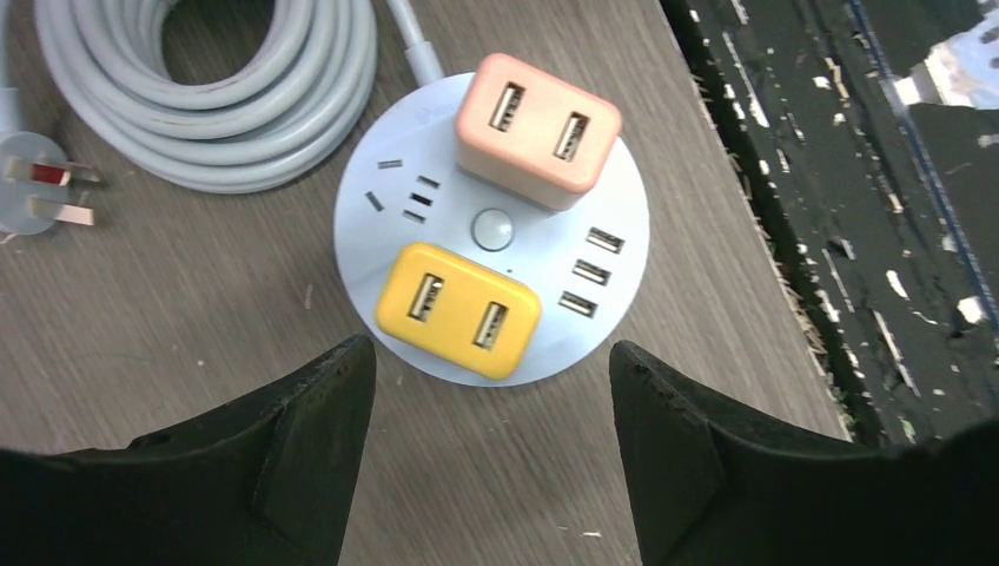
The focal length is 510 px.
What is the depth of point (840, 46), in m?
0.20
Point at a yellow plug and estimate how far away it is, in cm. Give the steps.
Position in the image: (456, 309)
Edge pixels: (387, 280), (529, 341)
Apparent size = √((529 − 387)² + (341 − 280)²) = 155 px
True size ≈ 3.9 cm
Depth = focal length × true size / apparent size = 510 × 3.9 / 155 = 12.8 cm
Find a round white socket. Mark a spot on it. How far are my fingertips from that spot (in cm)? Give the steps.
Where the fingertips would meet: at (490, 347), depth ≈ 14.9 cm
Round white socket: at (574, 252), depth ≈ 17.5 cm
Ahead = object depth − fingertip depth = 17.5 − 14.9 = 2.6 cm
Right of the fingertips ≈ 2.8 cm
Down from the fingertips ≈ -2.9 cm
Distance = √(ahead² + right² + down²) = √(2.6² + 2.8² + (-2.9)²) = 4.8 cm
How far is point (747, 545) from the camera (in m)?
0.07
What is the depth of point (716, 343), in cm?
20.8
